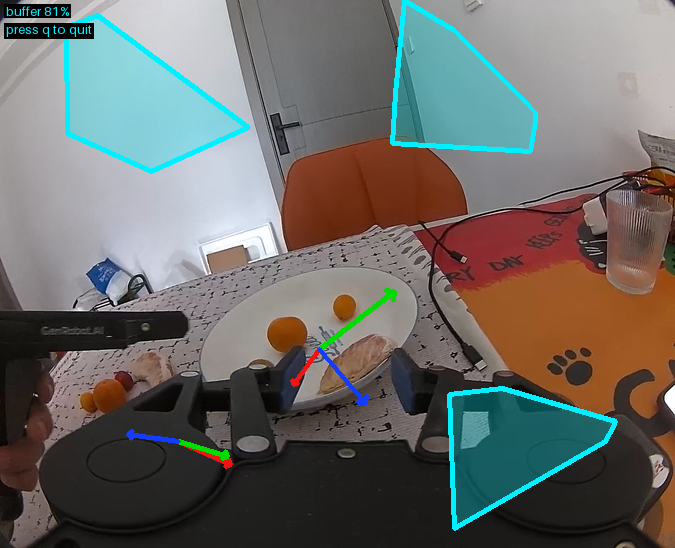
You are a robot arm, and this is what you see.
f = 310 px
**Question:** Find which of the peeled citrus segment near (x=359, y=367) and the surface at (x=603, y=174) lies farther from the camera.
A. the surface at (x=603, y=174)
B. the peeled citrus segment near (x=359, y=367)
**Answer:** A

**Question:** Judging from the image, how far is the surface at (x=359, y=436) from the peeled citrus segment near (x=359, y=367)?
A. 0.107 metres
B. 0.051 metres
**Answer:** B

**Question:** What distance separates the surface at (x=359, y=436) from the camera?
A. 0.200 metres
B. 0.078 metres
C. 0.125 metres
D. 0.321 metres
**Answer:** A

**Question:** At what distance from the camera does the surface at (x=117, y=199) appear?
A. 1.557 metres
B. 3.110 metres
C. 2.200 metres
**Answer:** A

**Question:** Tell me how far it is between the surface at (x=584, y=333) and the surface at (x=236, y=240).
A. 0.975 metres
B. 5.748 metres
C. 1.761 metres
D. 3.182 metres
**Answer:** C

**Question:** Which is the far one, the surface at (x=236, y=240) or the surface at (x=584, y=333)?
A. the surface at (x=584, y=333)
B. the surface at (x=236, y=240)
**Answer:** B

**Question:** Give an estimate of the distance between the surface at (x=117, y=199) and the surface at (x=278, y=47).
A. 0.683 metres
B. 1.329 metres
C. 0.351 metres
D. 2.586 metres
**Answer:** B

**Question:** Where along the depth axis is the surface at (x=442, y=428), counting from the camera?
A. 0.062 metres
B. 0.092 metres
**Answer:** A

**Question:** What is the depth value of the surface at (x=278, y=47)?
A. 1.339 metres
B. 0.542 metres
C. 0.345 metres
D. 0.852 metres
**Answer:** A

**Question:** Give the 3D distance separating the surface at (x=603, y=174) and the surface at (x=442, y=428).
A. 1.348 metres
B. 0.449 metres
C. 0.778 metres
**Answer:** C

